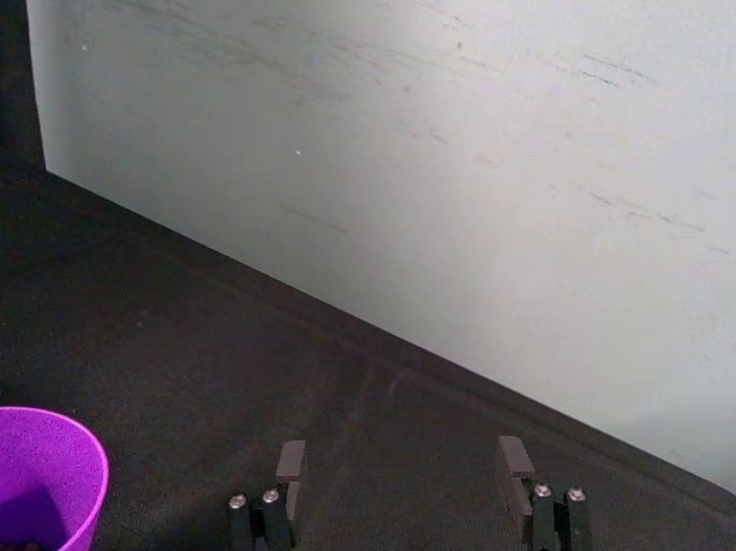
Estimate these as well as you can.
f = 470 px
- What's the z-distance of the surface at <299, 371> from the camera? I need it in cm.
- approximately 34.1 centimetres
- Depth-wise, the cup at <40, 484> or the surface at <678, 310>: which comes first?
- the cup at <40, 484>
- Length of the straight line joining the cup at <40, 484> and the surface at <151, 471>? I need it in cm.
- approximately 7.9 centimetres
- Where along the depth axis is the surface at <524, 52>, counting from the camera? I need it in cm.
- approximately 56.8 centimetres
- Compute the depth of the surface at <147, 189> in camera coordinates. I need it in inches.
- approximately 32.4 inches
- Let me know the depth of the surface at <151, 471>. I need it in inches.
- approximately 9.6 inches
